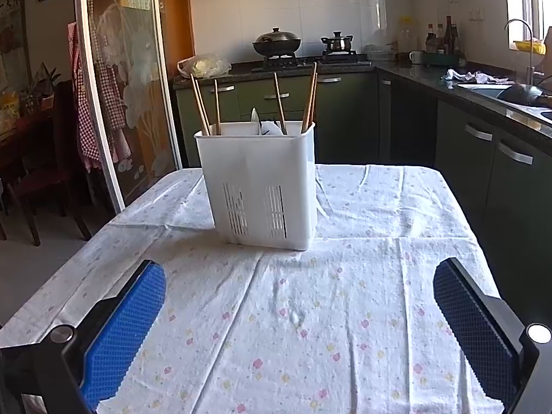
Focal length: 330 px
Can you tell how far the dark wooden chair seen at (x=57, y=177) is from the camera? 1.585 metres.
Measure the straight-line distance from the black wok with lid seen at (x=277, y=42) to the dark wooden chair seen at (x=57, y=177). I'd say 1.597 metres.
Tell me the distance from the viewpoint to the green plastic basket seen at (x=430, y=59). Its depth is about 1.838 metres.
